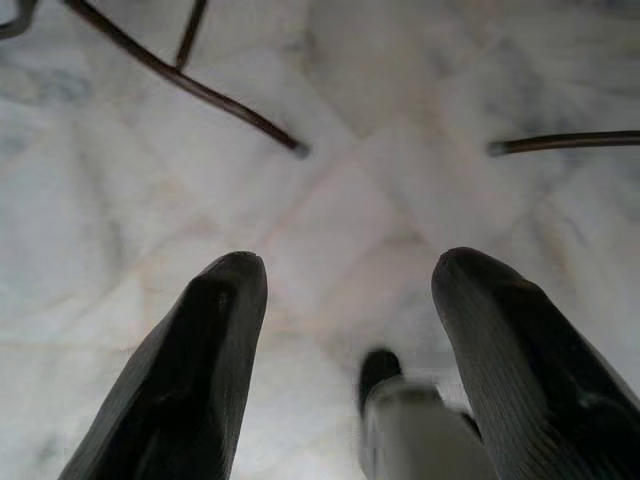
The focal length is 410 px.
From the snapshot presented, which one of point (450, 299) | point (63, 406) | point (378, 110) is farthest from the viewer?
point (378, 110)

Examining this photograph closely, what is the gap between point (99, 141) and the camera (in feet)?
2.622

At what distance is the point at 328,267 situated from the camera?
2.253 ft

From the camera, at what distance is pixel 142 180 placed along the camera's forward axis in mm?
761

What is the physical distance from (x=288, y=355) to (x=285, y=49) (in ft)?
1.959

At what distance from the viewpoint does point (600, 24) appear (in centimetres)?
85.7

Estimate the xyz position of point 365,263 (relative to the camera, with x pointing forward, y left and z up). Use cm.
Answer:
(68.7, -7.2, -3.9)

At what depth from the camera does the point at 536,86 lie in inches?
33.00

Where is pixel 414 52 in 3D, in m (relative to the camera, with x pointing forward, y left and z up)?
(0.835, -0.190, 0.388)

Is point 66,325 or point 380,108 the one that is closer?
point 66,325

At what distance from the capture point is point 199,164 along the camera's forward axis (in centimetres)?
75.3

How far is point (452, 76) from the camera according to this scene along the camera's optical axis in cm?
83.1

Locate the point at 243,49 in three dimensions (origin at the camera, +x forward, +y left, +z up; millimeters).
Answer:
(820, 160, 387)

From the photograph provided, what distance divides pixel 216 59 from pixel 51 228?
1.495ft

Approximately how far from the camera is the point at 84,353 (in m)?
0.684

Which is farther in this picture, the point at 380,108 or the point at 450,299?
the point at 380,108

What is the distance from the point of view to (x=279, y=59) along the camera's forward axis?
816 mm

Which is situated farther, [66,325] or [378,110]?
[378,110]

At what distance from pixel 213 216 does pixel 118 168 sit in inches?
9.06

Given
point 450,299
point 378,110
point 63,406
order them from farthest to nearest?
point 378,110, point 63,406, point 450,299

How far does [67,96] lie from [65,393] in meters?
0.575

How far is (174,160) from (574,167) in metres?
0.784

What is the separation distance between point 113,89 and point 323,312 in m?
0.617
